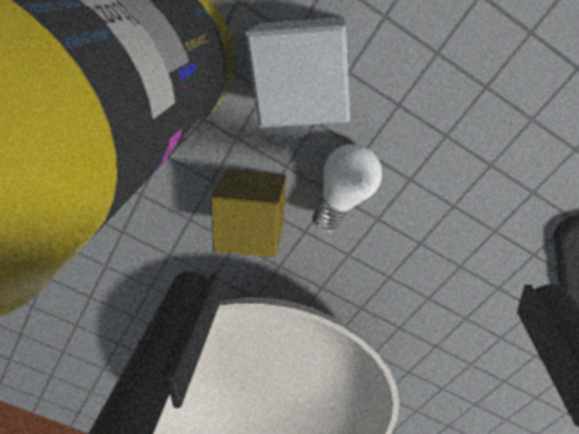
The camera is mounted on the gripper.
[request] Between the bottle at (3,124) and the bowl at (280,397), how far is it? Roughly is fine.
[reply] 26cm.
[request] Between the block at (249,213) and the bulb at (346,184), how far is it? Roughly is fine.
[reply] 4cm.
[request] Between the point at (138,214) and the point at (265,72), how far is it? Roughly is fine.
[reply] 12cm.
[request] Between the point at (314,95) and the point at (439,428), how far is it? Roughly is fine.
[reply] 26cm.
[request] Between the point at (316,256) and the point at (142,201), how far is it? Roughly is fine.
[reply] 9cm.
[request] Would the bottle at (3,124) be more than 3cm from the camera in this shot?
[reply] Yes.
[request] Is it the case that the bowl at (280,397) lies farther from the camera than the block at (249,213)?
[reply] Yes.
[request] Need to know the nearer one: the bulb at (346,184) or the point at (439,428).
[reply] The bulb at (346,184).
